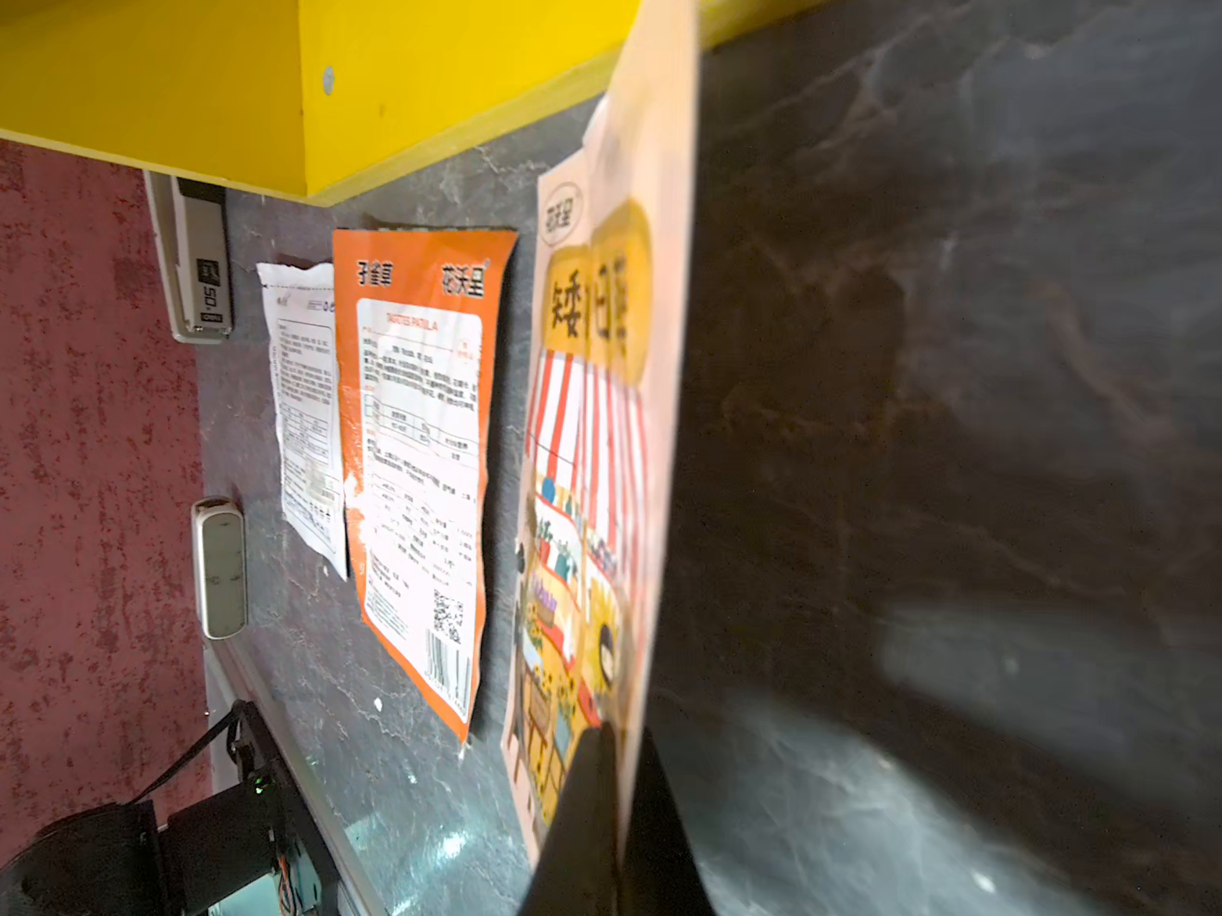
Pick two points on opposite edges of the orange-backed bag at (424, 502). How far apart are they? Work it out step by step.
Physical span ≈ 17.1 cm
Endpoints: (424, 231), (424, 696)
Span in the image = 696 - 231 = 465 px
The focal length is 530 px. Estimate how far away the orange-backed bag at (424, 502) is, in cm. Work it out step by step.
Depth = focal length · physical span / span in the image = 530 · 17.1 / 465 = 19.5 cm
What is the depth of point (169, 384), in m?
0.541
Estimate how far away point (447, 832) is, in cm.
22.2
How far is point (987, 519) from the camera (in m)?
0.081
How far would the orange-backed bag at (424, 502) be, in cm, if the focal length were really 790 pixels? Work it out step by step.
Depth = focal length · physical span / span in the image = 790 · 17.1 / 465 = 29.1 cm
